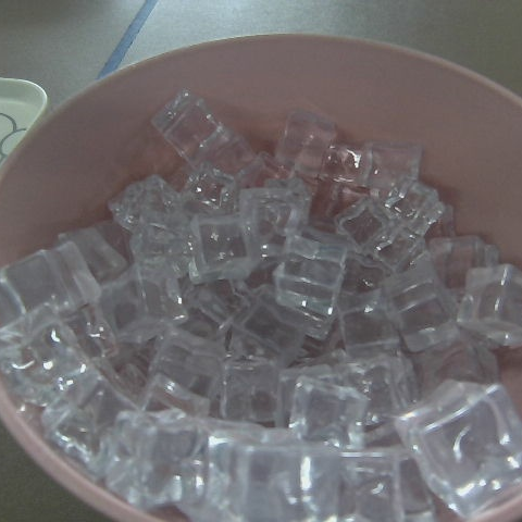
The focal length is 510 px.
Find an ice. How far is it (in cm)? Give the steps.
Location: (468, 439)
Edge pixels: (421, 469), (518, 415)
Size in the image = √((518 − 421)² + (469 − 415)²) = 111 px
Physical size ≈ 2.7 cm
Distance from the camera = focal length × physical size ÷ size in the image = 510 × 2.7 ÷ 111 = 12.4 cm
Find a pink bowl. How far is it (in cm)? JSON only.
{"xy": [521, 185], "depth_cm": 19.5}
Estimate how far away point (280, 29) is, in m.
0.412
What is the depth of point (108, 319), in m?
0.171
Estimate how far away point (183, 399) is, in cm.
15.8
